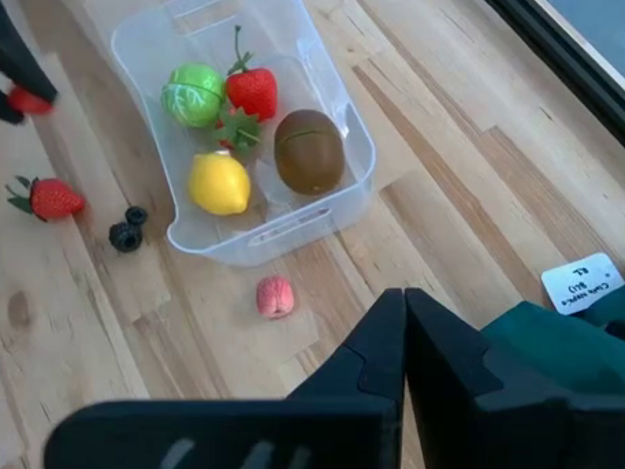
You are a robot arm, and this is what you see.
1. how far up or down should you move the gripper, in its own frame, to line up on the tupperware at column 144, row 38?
79 millimetres up
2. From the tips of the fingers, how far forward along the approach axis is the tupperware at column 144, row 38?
341 millimetres
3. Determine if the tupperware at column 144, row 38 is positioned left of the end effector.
yep
